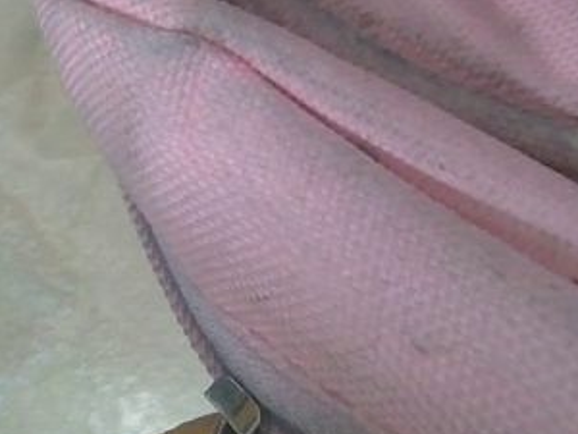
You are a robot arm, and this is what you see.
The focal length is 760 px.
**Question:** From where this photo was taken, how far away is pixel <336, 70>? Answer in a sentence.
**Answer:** The depth of pixel <336, 70> is 7.2 cm.

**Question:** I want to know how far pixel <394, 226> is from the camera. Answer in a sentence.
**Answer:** The estimated depth of pixel <394, 226> from the camera is 6.5 cm.

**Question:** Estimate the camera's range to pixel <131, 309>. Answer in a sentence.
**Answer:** The estimated depth of pixel <131, 309> from the camera is 16.8 cm.

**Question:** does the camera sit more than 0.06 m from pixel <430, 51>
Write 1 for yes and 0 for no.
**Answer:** 1

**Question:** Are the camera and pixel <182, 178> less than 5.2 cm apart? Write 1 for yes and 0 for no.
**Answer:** 0

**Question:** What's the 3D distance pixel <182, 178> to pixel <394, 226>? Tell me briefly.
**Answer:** Straight-line distance, pixel <182, 178> to pixel <394, 226>: 2.0 cm.

